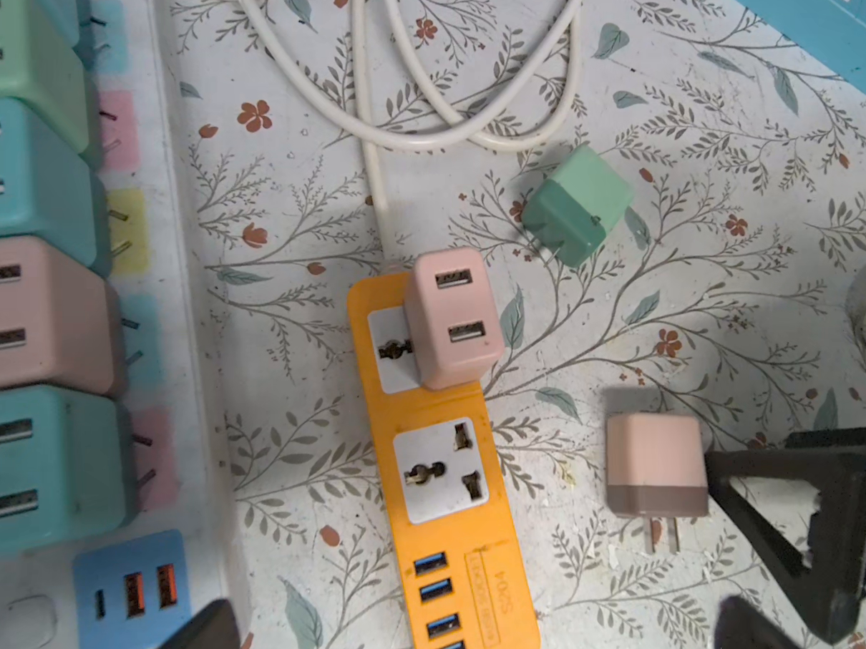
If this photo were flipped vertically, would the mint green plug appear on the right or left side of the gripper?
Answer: Right.
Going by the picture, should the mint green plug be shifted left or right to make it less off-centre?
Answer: Left.
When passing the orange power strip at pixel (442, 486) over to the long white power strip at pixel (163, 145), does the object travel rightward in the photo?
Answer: No.
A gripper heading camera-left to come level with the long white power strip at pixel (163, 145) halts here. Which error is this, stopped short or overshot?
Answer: Stopped short.
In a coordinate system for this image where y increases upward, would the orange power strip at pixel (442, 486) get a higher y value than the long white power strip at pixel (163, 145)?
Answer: No.
